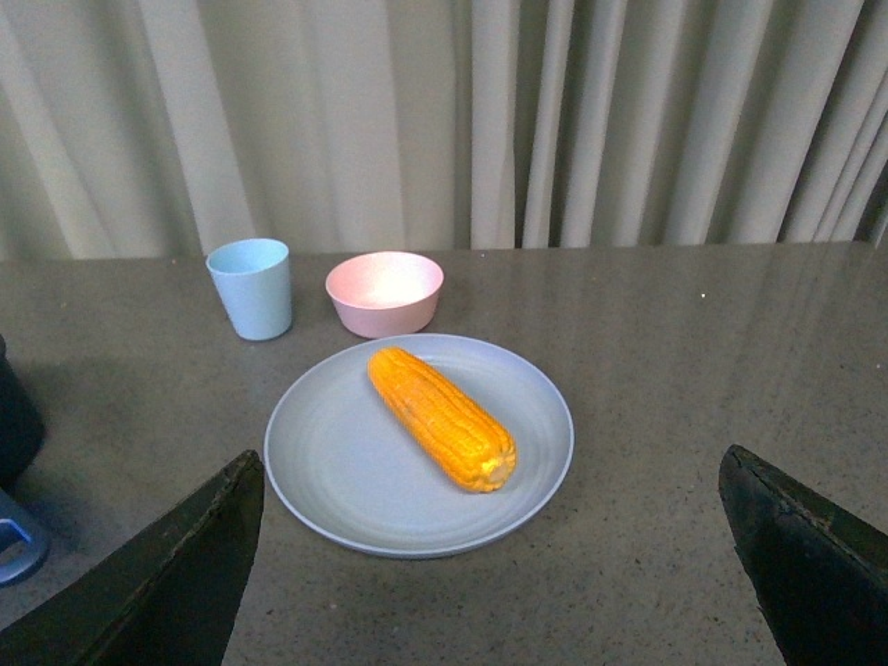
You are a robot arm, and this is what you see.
Quick one: left or right to line the gripper up with the plate at (347, 468)?
=> left
Is the corn out of reach for the gripper fingertips if they can only go 200 mm in a straight line? Reply YES or NO.
=> YES
So if the arm pushes the gripper 100 mm forward, do the fingertips end up past the plate at (347, 468) or not? Reply YES or NO.
=> NO
In the camera frame, which vertical direction should the end effector take to move toward the plate at (347, 468): up or down?
=> down
